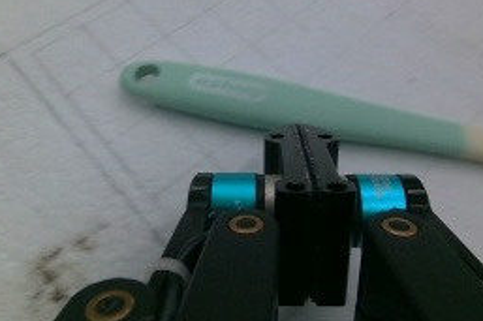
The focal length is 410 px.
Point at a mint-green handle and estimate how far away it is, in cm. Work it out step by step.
Position in the image: (241, 98)
Endpoints: (123, 75), (464, 143)
Size in pixels = √((464 − 123)² + (143 − 75)²) = 348 px
True size ≈ 10.9 cm
Depth = focal length × true size / size in pixels = 410 × 10.9 / 348 = 12.8 cm
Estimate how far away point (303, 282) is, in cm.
7.8
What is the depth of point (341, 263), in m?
0.076
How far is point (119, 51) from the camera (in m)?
0.141
